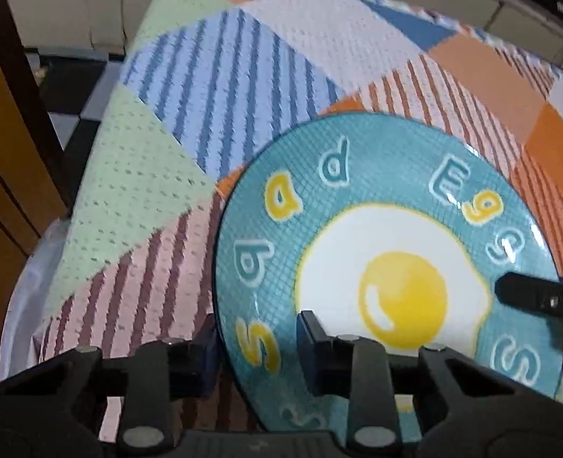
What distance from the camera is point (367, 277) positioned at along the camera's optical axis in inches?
7.64

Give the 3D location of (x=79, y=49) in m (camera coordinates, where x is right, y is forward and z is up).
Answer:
(-0.679, 1.129, 0.619)

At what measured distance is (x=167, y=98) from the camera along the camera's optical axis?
22.5 cm

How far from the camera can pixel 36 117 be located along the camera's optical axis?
345 millimetres

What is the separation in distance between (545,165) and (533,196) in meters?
0.052

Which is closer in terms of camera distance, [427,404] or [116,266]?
[427,404]

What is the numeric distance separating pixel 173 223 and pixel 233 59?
13.2 cm

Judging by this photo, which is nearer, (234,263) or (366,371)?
(366,371)

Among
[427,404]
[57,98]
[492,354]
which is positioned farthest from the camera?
[57,98]

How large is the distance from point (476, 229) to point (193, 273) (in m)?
0.164

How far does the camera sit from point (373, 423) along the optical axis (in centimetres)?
6.5

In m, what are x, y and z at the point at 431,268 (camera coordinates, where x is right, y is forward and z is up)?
(0.082, 0.205, -0.021)

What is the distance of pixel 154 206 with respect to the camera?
19.2 centimetres

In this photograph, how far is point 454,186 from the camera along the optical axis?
221mm

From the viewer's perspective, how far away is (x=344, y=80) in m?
0.269

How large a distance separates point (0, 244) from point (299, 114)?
0.338m

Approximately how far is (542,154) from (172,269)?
32.3cm

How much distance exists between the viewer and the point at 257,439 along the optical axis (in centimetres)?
6.0

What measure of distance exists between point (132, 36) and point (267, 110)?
3.712 feet

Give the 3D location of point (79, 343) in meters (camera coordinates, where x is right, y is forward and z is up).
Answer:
(-0.088, 0.153, -0.051)

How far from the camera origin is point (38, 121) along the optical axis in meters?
0.351

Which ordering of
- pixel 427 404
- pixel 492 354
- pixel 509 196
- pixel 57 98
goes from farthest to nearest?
pixel 57 98 > pixel 509 196 > pixel 492 354 > pixel 427 404

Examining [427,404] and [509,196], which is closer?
[427,404]
